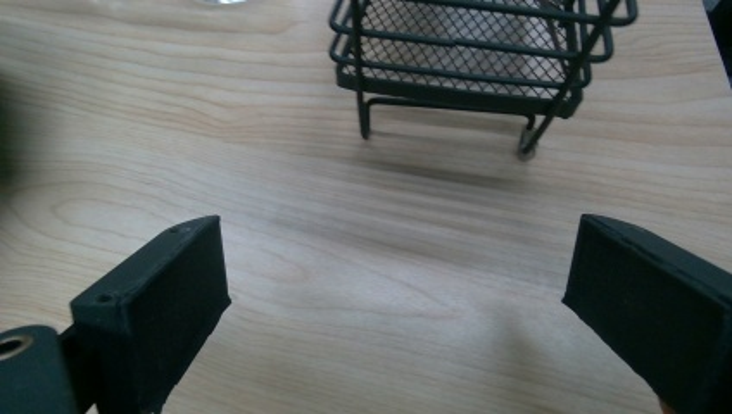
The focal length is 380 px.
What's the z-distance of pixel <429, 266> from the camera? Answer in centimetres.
12.5 cm.
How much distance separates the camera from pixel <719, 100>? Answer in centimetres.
About 15.7 cm from the camera.
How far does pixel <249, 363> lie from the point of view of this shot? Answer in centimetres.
Roughly 11.2 cm.
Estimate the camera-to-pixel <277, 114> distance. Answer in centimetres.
Close to 16.4 cm.
